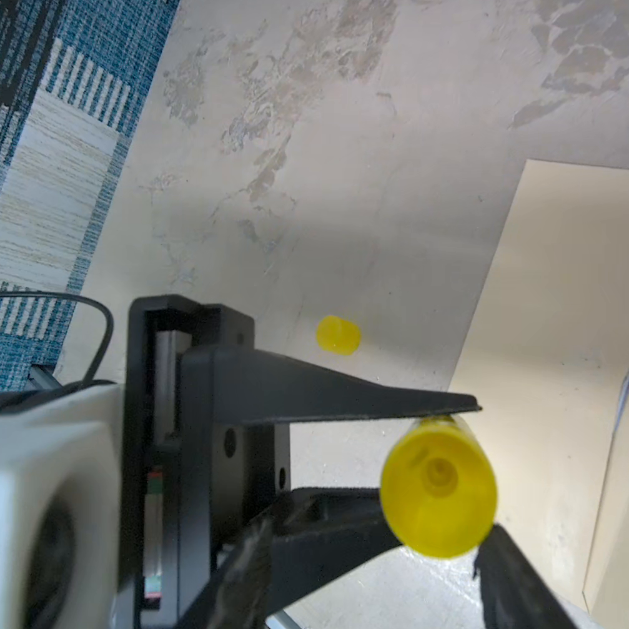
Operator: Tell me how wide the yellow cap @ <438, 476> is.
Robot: 2.3 cm
